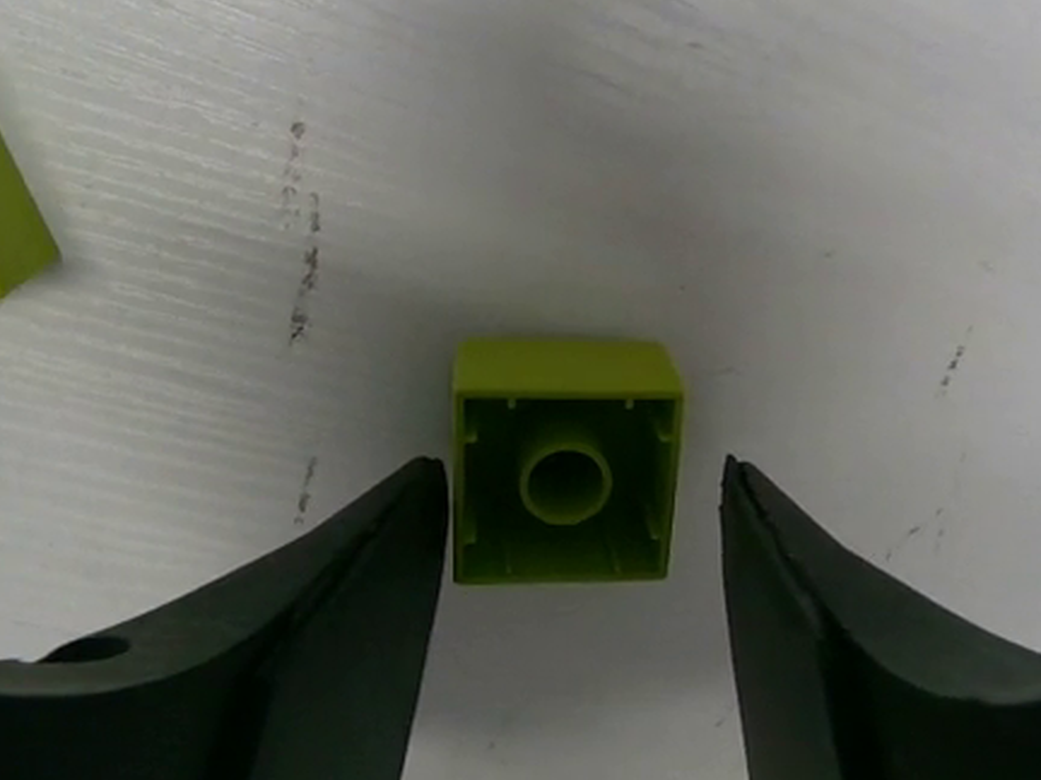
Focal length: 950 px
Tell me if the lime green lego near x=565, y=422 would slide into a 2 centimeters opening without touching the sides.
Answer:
no
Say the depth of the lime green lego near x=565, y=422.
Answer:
5.3 inches
